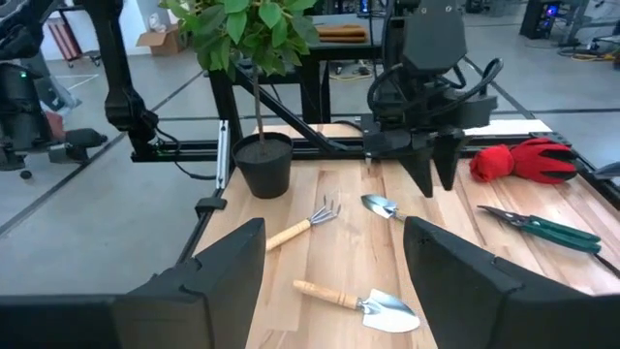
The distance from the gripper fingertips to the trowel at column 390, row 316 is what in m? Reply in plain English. The distance separating the trowel at column 390, row 316 from the fingertips is 0.35m.
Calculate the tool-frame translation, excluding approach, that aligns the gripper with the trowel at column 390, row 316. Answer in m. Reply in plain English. To center the trowel at column 390, row 316 on the tool axis, the gripper moves 0.10m right and 0.26m down.
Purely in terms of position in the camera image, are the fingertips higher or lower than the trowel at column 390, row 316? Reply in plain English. The fingertips are higher in the camera image.
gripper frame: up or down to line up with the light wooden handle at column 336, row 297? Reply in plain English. In the end effector's frame, pointing straight at the light wooden handle at column 336, row 297 requires the gripper to move down.
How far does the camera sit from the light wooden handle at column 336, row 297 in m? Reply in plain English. The distance from the camera to the light wooden handle at column 336, row 297 is 0.42m.
